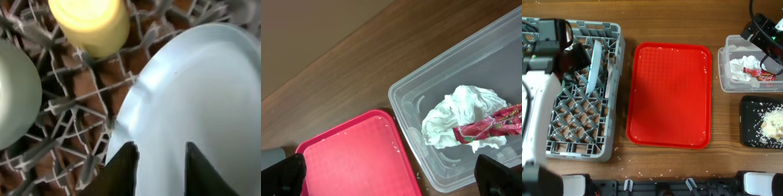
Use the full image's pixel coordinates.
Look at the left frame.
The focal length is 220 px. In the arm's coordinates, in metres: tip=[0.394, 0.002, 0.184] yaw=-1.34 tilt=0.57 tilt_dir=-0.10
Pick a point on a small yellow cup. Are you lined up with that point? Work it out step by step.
Small yellow cup: pixel (87, 5)
Going straight down, the gripper lands at: (132, 116)
Offset right in the image ≈ -0.042 m
Offset up in the image ≈ 0.095 m
Image right, in the arm's axes = (cos(yaw), sin(yaw)) = (cos(-1.34), sin(-1.34)) = (0.229, -0.973)
Image up, in the arm's axes = (-sin(yaw), cos(yaw)) = (0.973, 0.229)
Move = offset right * image right + offset up * image up = -0.042 * (0.229, -0.973) + 0.095 * (0.973, 0.229) = (0.083, 0.063) m
New position = tip + move = (0.394, 0.002) + (0.083, 0.063) = (0.477, 0.065) m
Distance to move = sqrt(0.083^2 + 0.063^2) = 0.104 m
Lined up (within 0.02 m)? 0.104 >= 0.02, so no
